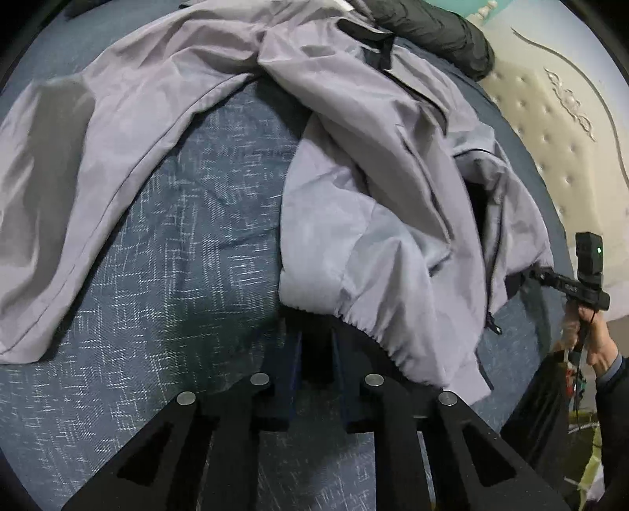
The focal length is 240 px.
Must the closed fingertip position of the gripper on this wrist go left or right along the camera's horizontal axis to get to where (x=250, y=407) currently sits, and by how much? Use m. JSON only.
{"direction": "left", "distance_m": 0.019}

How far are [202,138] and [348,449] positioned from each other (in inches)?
10.14

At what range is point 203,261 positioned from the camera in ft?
0.458

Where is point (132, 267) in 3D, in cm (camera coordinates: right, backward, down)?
(-11.3, -11.9, 0.0)

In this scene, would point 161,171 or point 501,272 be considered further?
point 501,272

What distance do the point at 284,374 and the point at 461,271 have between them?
0.544ft

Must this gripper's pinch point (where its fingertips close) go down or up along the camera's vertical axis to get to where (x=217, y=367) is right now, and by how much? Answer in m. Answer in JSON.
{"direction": "down", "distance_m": 0.021}

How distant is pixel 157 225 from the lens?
13.3 centimetres

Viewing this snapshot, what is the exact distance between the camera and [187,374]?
0.369ft

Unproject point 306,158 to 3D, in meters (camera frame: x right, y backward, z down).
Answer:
(-0.007, -0.177, -0.086)

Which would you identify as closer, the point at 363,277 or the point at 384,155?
the point at 363,277

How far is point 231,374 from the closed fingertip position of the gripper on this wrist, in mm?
54

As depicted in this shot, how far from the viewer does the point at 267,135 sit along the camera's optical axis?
0.614 ft

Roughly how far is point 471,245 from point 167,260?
22.7 cm

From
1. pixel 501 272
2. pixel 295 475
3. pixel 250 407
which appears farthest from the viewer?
pixel 501 272

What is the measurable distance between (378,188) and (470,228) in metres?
0.086

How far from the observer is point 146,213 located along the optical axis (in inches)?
5.13

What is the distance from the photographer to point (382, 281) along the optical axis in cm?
13.4

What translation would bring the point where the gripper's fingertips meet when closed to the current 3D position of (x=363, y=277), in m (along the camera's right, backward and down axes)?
(0.027, -0.002, -0.030)

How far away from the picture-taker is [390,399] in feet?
0.198

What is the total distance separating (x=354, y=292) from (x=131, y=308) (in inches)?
5.17

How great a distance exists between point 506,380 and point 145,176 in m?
0.441

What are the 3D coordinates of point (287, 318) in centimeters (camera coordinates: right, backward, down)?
(-1.6, -14.1, 3.0)

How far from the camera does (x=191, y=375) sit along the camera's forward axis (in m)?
0.113

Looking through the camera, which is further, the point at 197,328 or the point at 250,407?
the point at 197,328

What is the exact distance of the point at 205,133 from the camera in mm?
162

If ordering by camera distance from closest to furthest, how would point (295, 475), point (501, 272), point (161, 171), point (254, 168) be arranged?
point (295, 475)
point (161, 171)
point (254, 168)
point (501, 272)
